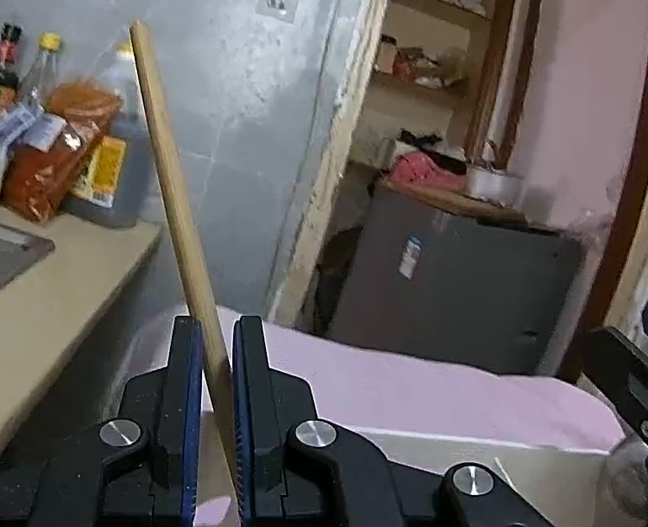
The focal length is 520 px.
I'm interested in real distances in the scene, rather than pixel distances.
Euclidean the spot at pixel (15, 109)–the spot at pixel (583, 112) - 157 cm.
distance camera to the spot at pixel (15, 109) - 57 cm.
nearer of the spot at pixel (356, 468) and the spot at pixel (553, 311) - The spot at pixel (356, 468).
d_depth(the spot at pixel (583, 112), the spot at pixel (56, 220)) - 86 cm.
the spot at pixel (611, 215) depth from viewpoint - 123 cm.
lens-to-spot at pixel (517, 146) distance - 189 cm.
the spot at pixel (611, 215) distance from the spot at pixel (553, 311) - 31 cm.
